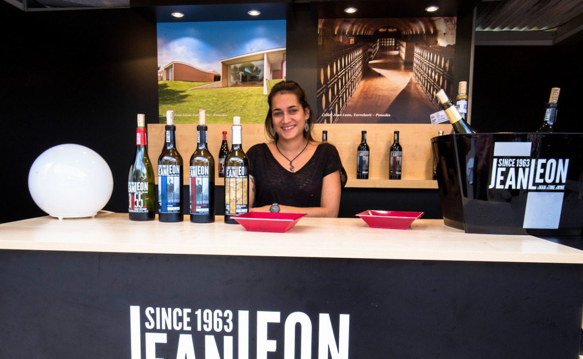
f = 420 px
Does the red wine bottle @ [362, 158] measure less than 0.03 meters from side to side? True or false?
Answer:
False.
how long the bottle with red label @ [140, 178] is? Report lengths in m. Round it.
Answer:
Roughly 0.3 meters.
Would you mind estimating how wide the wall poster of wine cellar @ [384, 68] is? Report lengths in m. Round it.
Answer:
Roughly 0.9 meters.
